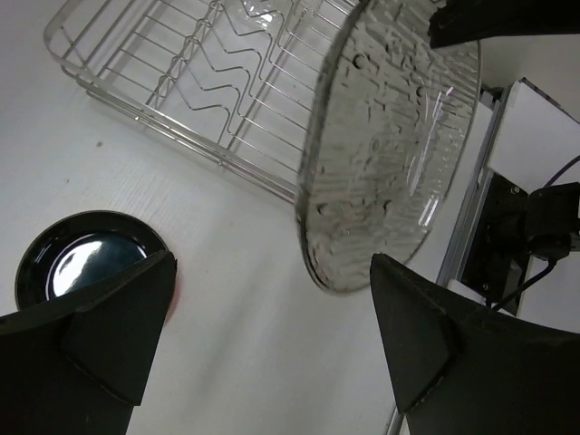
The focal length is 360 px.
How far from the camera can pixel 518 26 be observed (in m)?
0.16

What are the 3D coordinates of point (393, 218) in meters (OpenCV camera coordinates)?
(0.066, -0.001, 0.213)

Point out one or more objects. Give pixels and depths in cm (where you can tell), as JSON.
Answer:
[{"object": "rack", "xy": [181, 82], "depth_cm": 46.0}, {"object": "clear plate", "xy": [390, 145]}]

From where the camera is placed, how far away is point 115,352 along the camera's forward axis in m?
0.10

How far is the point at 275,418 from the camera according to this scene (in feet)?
1.37

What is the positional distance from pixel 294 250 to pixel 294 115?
7.45 inches

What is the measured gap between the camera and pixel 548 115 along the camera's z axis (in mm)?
642

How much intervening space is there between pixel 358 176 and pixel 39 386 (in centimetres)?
14.7

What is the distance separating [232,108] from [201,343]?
300 millimetres

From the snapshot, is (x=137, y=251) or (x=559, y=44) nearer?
(x=137, y=251)

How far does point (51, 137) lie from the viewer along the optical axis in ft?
1.33

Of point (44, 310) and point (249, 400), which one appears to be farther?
point (249, 400)

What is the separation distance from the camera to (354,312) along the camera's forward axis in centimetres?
47.0

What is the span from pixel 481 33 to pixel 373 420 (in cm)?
44.6

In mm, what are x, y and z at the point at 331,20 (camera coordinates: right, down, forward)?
(75, -311, 548)

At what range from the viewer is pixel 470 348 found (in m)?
0.07

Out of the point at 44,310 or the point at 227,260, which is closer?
the point at 44,310

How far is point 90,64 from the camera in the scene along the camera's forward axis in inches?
17.00
